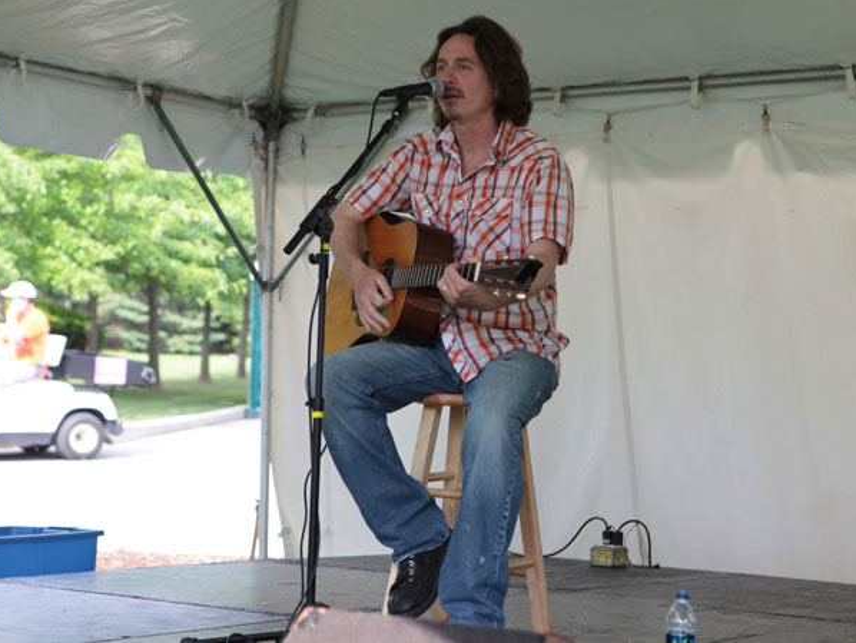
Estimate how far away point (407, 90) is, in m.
3.123
